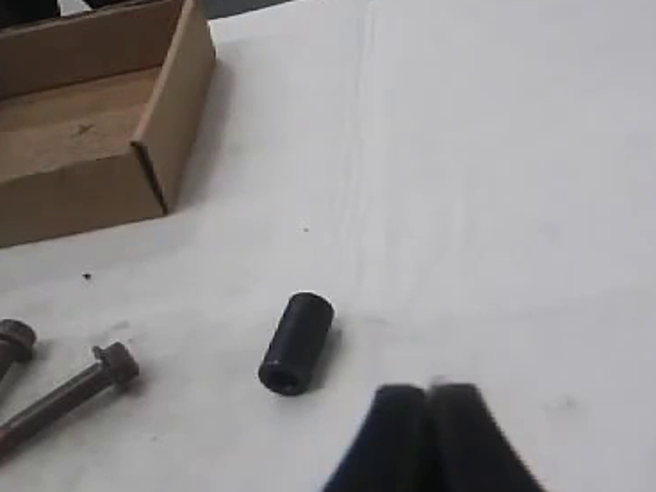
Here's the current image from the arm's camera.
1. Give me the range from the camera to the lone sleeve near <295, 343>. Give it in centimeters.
The depth is 30.8 cm.
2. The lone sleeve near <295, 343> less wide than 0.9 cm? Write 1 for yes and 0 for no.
0
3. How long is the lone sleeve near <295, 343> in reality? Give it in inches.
Best guess, 1.5 in.
